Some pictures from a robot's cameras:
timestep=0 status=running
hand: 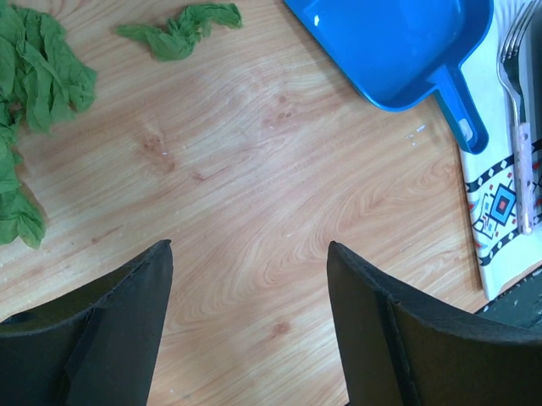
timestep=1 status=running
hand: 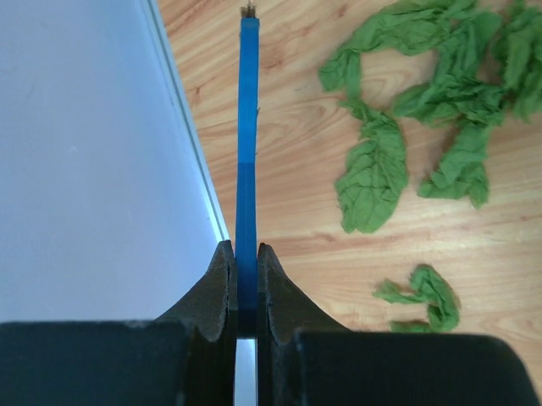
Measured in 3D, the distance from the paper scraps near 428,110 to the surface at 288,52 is 12.8 cm.
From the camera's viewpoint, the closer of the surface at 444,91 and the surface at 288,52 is the surface at 444,91.
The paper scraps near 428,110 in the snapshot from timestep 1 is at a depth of 26.6 cm.
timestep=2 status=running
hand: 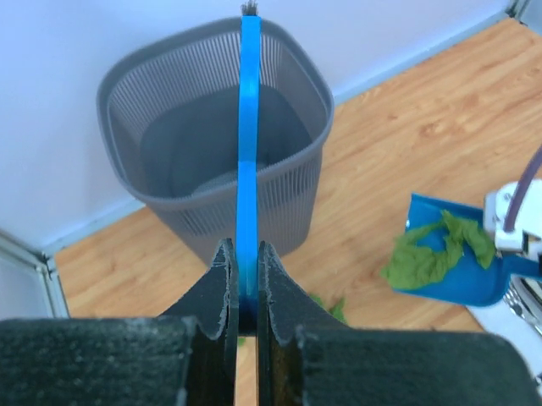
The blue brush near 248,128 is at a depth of 13.5 cm.
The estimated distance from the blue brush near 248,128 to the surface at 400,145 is 63.7 cm.
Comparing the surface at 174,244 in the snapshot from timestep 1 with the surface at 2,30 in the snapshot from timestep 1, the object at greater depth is the surface at 174,244 in the snapshot from timestep 1.
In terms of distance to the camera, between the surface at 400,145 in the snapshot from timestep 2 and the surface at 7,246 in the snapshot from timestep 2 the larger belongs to the surface at 400,145 in the snapshot from timestep 2.
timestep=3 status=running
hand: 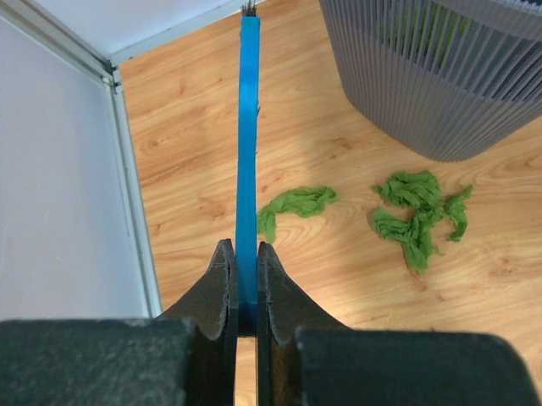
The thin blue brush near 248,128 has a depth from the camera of 13.8 cm.
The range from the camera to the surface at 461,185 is 42.6 cm.
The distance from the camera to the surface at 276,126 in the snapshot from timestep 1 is 34.2 cm.
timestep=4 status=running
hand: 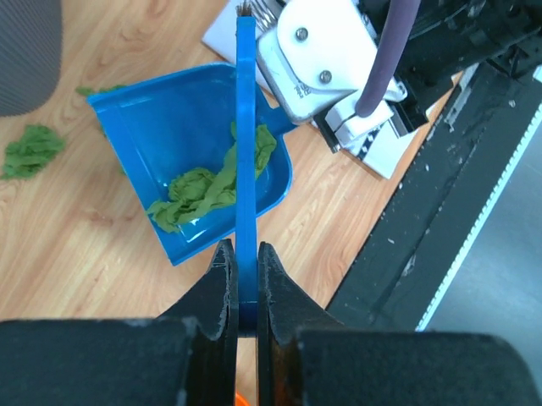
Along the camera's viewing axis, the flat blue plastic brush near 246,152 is 13.6 cm out.
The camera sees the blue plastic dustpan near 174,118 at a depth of 26.2 cm.
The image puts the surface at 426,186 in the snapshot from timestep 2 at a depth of 66.6 cm.
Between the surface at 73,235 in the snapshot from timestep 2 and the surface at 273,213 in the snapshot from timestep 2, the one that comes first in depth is the surface at 273,213 in the snapshot from timestep 2.
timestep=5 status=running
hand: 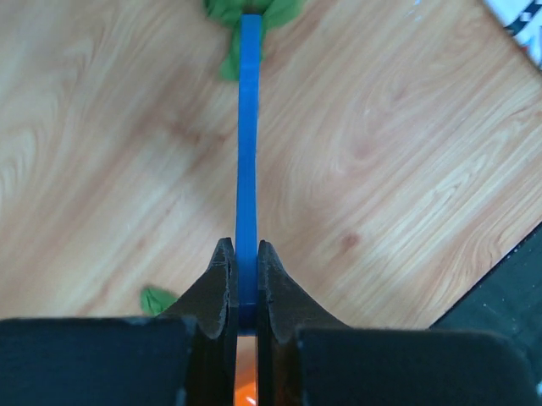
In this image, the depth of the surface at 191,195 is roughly 30.5 cm.
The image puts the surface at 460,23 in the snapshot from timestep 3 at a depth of 18.9 cm.
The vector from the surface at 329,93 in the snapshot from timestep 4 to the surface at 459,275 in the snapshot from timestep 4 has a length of 42.4 cm.
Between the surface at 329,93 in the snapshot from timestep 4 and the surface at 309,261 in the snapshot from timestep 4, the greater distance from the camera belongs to the surface at 309,261 in the snapshot from timestep 4.
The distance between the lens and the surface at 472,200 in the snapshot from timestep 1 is 26.4 cm.
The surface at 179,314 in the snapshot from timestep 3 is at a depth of 7.6 cm.
